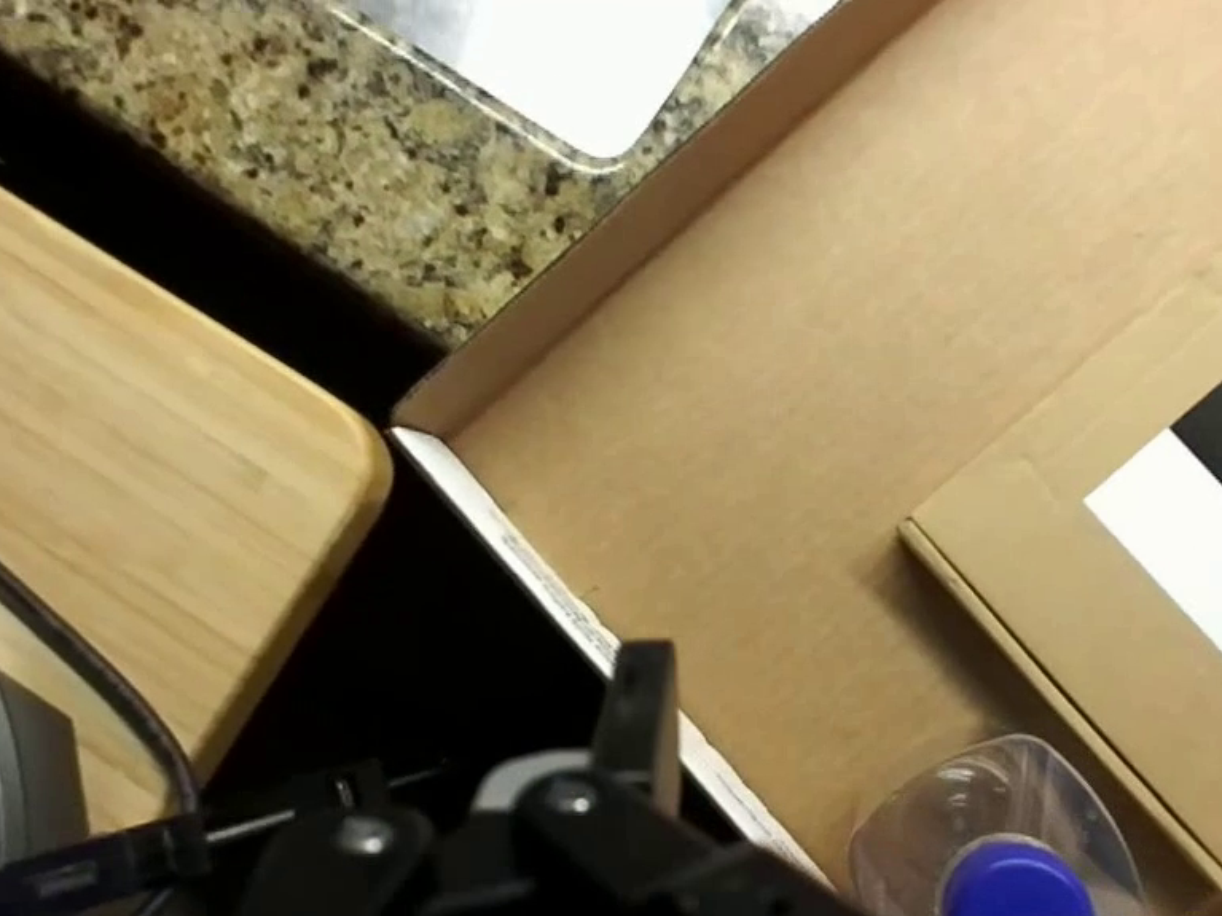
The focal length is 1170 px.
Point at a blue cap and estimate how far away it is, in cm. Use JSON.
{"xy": [1022, 889], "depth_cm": 23.5}
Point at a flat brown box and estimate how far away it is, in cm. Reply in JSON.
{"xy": [1109, 671], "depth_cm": 38.8}
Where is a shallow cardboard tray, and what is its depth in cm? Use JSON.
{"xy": [711, 414], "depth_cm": 43.4}
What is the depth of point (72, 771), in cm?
33.1
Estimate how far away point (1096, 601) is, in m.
0.391
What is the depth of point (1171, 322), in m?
0.399
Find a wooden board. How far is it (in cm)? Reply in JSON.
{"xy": [125, 397], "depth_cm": 34.1}
